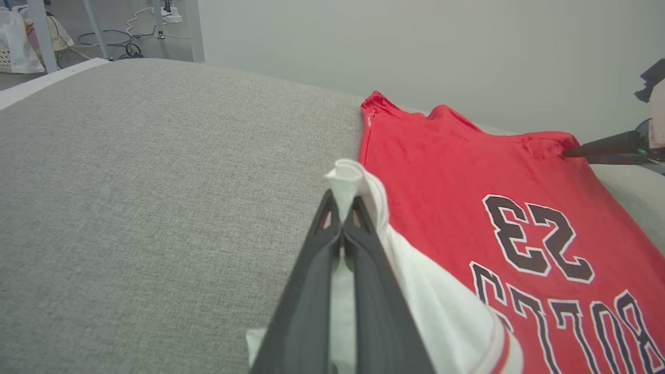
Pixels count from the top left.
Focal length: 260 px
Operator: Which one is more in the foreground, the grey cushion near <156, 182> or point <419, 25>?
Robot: Looks like the grey cushion near <156, 182>.
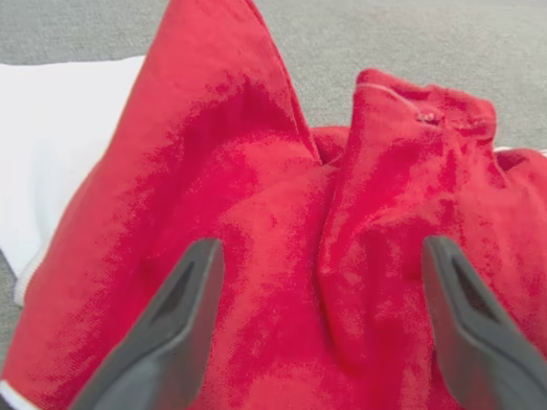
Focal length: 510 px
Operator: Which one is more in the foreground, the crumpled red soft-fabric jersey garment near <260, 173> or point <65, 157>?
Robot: Looks like the crumpled red soft-fabric jersey garment near <260, 173>.
